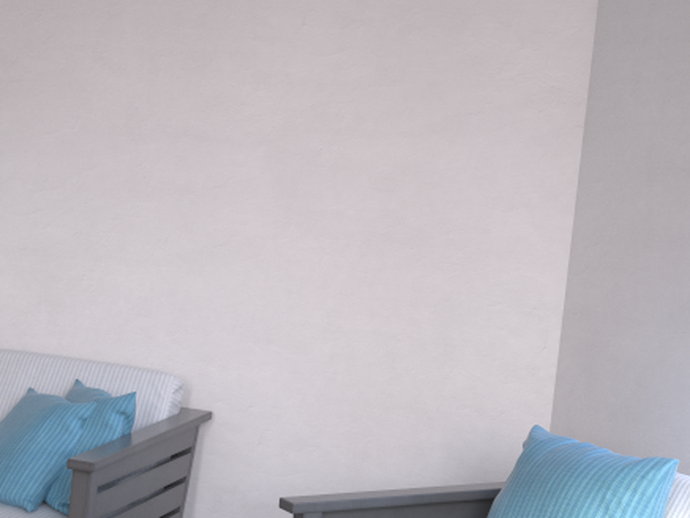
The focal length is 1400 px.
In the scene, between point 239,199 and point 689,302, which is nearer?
point 689,302

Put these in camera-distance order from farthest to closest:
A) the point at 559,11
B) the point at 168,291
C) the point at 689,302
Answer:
the point at 168,291 > the point at 559,11 > the point at 689,302

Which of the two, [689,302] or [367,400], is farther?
[367,400]

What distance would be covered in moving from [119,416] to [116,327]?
24.2 inches

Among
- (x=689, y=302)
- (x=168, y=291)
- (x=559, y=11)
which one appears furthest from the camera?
(x=168, y=291)

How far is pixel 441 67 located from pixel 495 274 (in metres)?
0.61

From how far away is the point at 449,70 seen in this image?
13.2ft

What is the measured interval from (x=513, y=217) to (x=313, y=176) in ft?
1.99

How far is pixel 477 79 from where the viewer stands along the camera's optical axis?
4.01 meters

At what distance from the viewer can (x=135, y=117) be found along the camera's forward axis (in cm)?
429

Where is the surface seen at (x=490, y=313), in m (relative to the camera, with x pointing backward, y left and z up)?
(-3.99, -0.41, -0.16)

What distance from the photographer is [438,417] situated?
402 centimetres

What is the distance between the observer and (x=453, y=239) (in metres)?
4.02

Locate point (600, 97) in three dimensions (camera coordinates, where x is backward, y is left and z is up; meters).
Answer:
(-3.88, -0.70, 0.44)

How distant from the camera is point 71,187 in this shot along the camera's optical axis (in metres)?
4.34

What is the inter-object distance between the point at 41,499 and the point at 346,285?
1.07m

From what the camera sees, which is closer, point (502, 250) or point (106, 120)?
point (502, 250)

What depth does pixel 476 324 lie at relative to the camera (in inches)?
157

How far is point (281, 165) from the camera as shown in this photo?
416cm

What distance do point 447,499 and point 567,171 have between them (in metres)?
1.08

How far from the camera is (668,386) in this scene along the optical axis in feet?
11.6

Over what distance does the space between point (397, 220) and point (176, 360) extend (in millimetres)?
805

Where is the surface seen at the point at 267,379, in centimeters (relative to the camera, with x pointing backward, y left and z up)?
(-416, 23, -36)
